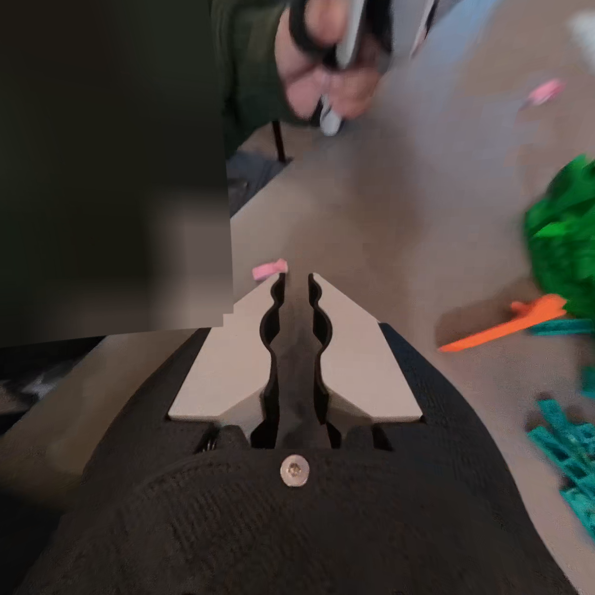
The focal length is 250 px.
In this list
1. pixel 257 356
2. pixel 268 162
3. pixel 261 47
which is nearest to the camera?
pixel 257 356

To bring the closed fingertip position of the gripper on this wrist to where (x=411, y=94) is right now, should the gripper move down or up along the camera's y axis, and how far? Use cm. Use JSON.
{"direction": "up", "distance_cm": 18.0}

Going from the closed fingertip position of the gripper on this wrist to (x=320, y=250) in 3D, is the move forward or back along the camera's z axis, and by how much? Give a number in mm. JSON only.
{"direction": "forward", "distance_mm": 31}

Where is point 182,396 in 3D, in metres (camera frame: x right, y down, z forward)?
(-0.032, 0.027, 0.069)

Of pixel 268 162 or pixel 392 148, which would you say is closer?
pixel 392 148

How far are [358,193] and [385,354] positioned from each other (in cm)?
15.7

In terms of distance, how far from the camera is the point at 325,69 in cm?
17.3

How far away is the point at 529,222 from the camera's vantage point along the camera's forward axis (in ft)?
0.565

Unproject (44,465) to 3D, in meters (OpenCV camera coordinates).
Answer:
(-0.149, 0.099, 0.147)

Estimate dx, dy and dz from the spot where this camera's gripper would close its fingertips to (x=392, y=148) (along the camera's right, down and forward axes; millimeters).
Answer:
(82, -115, 62)

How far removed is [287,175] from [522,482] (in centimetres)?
24.7

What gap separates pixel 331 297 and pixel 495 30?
0.375m

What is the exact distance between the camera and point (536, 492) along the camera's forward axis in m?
0.122

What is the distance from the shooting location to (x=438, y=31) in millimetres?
271

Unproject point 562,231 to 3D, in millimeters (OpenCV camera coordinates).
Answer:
(171, -43, 161)

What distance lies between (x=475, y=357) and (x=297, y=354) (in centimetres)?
10.6

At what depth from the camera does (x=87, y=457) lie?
0.146 meters

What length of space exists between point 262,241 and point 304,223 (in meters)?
0.036

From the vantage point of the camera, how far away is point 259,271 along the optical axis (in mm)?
176

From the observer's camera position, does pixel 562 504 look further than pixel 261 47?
No

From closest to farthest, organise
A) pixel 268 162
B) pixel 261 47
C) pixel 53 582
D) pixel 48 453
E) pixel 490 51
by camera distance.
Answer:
pixel 53 582
pixel 48 453
pixel 261 47
pixel 490 51
pixel 268 162

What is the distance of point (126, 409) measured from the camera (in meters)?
0.066

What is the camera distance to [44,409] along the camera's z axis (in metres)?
0.159

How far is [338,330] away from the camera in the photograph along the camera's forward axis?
0.092 m

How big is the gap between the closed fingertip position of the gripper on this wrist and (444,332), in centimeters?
9.8

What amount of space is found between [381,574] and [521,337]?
0.165 meters

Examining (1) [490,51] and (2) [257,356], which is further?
(1) [490,51]
